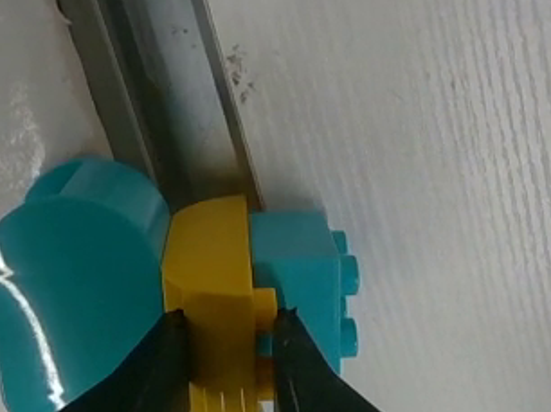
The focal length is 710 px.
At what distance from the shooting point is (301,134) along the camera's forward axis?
7.09 inches

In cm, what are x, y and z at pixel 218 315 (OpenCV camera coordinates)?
(-1.1, 2.2, 14.0)

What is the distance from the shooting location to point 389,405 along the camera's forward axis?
0.21 metres

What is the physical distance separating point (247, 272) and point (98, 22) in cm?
7.3

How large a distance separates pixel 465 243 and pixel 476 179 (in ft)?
0.06

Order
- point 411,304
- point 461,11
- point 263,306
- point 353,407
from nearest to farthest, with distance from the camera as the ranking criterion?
point 353,407
point 263,306
point 461,11
point 411,304

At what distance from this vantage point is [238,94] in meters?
0.18

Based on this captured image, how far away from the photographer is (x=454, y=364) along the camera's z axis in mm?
202

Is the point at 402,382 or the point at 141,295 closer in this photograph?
the point at 141,295

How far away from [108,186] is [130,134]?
1.07 inches

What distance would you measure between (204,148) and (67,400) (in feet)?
0.23

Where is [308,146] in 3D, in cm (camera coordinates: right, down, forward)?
(0.8, -1.5, 18.1)

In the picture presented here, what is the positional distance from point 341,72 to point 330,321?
0.200 feet

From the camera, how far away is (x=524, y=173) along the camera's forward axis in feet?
0.60

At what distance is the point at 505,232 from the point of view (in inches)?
7.42

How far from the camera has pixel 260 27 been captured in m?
0.17

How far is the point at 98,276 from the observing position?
0.15 m

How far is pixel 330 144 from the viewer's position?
0.18 m

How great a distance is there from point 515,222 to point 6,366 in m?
0.13

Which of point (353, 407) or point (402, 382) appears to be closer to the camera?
point (353, 407)

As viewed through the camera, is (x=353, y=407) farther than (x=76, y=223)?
No

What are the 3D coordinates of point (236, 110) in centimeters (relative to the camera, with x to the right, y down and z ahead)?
(-1.0, -2.4, 17.8)

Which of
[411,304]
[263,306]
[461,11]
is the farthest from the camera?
[411,304]
